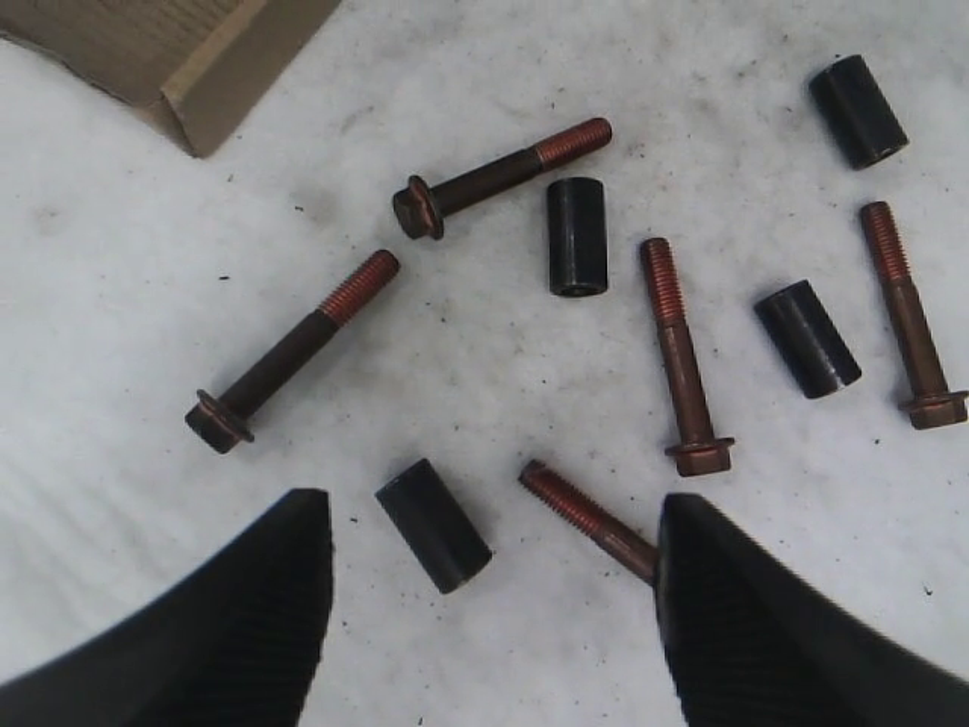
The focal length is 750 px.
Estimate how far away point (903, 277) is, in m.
0.24
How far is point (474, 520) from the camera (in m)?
0.22
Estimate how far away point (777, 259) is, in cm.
24.3
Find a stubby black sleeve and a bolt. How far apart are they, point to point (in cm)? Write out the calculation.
Stubby black sleeve: at (435, 524), depth: about 20.2 cm
Bolt: at (591, 523), depth: about 21.3 cm
Difference across the image: about 4.4 cm
Depth difference = 21.3 - 20.2 = 1.1 cm
Straight-line distance = sqrt(difference across the image^2 + depth difference^2) = sqrt(4.4^2 + 1.1^2) = 4.5 cm
